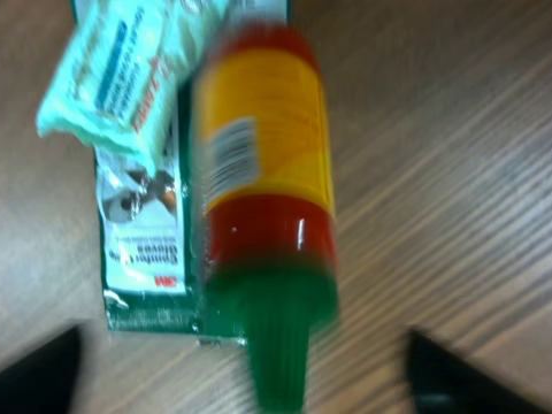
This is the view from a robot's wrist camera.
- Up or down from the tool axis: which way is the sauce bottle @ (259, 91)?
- up
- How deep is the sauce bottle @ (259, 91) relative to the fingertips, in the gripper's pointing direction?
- ~0.094 m
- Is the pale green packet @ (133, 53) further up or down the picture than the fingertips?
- up
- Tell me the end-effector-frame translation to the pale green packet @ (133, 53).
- left: 0.062 m, up: 0.063 m and forward: 0.151 m
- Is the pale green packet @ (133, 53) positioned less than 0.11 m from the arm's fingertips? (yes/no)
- no
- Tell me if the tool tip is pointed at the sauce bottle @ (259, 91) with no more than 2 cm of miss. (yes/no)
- no
